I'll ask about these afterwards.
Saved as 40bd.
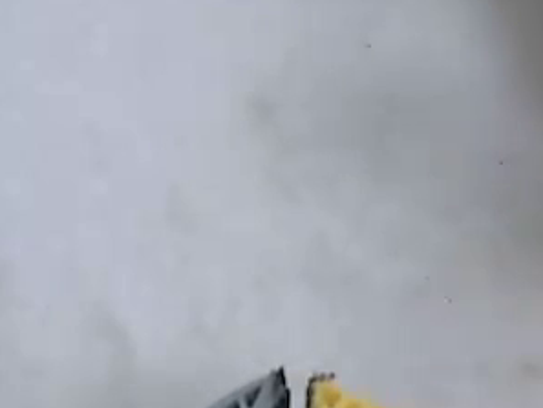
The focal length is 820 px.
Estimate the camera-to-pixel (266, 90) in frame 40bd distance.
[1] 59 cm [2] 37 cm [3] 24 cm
[3]
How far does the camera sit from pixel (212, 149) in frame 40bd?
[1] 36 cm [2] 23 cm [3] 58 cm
[2]
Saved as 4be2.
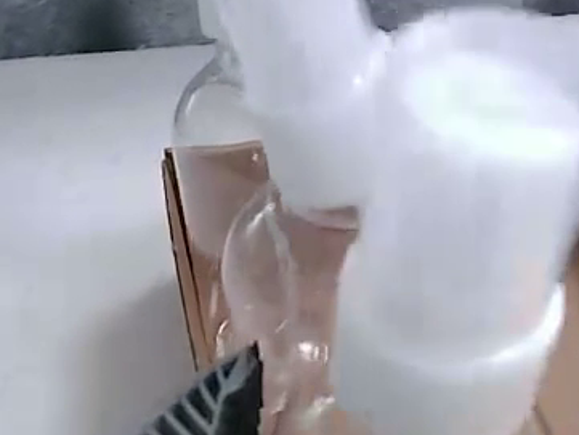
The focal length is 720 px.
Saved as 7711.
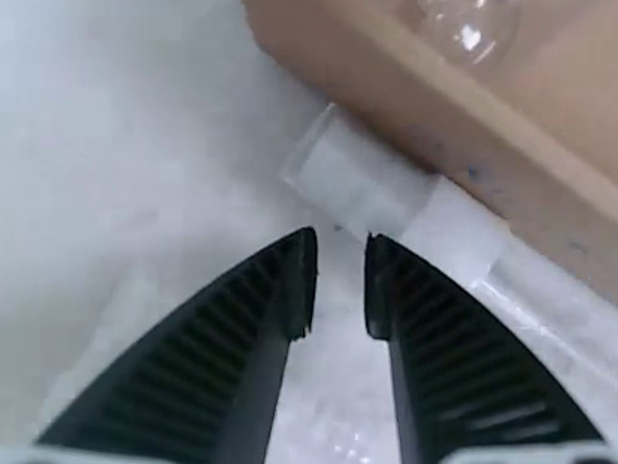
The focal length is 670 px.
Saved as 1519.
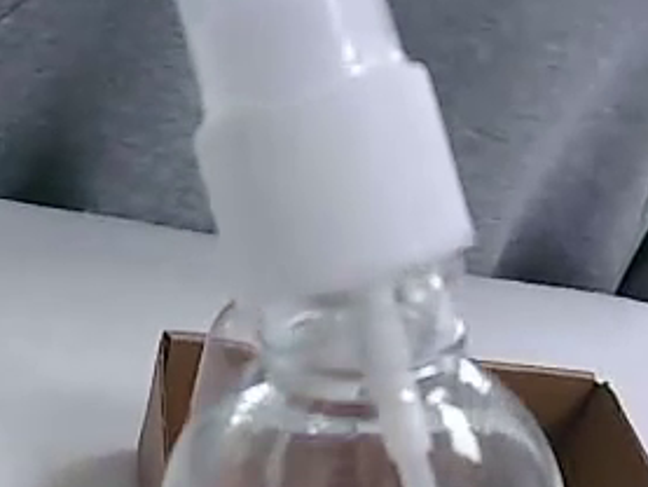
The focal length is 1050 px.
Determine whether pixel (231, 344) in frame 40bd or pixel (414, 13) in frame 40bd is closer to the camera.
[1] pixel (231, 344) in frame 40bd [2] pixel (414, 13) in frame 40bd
[1]
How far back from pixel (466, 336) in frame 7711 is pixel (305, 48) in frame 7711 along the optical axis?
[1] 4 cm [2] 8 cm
[1]
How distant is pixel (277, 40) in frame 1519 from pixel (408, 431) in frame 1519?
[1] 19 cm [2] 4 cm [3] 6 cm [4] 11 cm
[2]
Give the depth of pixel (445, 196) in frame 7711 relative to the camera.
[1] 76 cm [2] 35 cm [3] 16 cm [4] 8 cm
[3]
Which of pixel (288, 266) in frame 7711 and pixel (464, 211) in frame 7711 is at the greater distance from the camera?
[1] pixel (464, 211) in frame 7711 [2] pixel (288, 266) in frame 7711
[1]
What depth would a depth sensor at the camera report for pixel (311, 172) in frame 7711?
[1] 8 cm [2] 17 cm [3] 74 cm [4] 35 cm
[2]
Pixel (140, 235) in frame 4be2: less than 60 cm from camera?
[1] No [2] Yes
[2]
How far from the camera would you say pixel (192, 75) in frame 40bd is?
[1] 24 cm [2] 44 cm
[1]
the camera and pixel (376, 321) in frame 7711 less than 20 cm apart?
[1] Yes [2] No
[1]
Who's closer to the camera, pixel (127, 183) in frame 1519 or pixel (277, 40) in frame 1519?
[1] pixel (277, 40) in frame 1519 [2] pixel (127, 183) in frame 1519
[1]
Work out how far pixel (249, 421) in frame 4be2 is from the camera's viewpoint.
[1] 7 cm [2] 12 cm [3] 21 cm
[2]
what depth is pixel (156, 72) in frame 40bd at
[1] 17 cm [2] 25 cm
[2]
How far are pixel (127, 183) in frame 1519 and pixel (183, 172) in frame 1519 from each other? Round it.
3 cm
